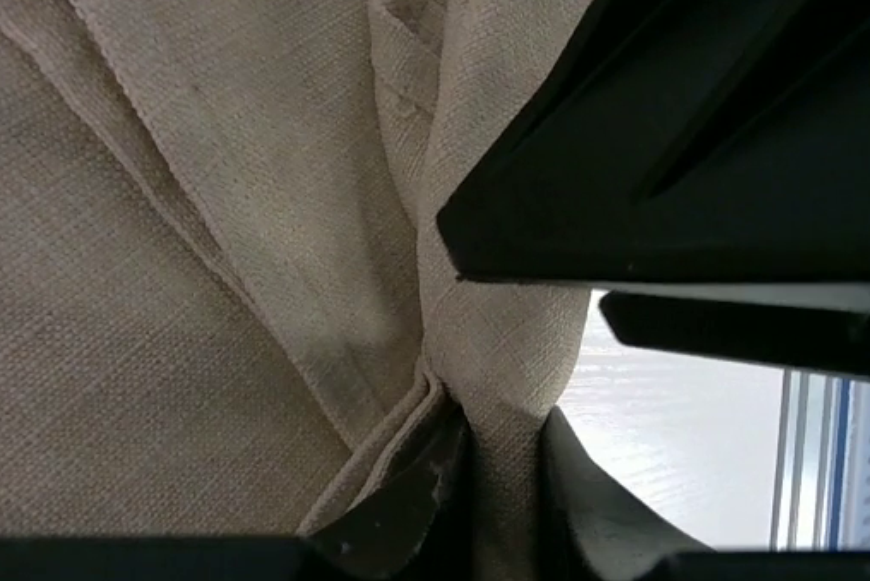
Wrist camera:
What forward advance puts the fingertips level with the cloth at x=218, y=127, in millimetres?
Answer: Approximately 16 mm.
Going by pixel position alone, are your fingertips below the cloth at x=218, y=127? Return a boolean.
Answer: True.
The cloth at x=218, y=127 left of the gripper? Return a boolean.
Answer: True
